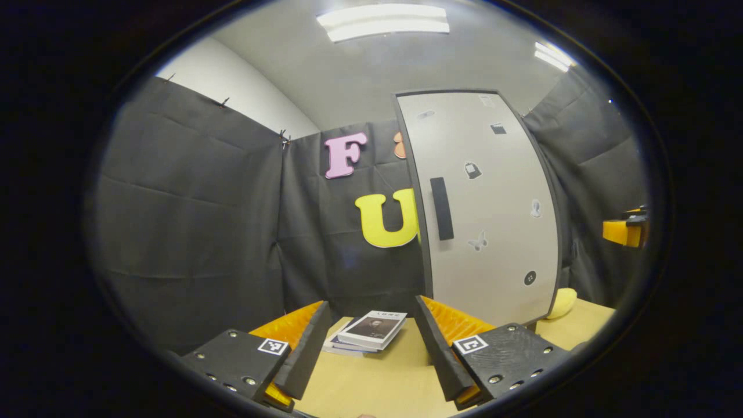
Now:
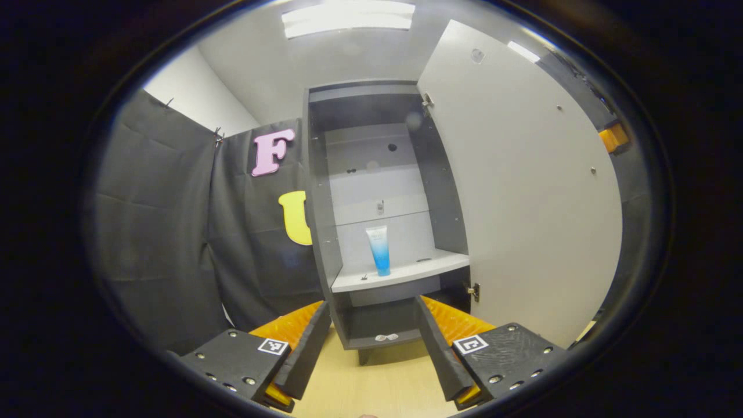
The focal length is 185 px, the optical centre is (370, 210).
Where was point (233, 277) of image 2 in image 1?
[300, 276]
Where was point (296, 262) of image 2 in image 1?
[371, 265]
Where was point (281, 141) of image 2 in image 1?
[354, 145]
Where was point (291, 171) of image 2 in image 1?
[366, 174]
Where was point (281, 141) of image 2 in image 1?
[354, 144]
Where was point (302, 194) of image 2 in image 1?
[380, 197]
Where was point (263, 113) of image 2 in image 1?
[323, 118]
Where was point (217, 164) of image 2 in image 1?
[286, 165]
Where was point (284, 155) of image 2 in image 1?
[358, 158]
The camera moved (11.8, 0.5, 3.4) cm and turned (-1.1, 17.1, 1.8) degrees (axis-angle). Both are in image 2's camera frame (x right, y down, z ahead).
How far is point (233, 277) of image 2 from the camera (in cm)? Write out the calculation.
In image 1: (300, 276)
Lens distortion: too large to triangulate
Depth ≈ 76.0 cm
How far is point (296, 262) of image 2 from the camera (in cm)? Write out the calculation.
In image 1: (371, 265)
Lens distortion: too large to triangulate
Depth ≈ 84.6 cm
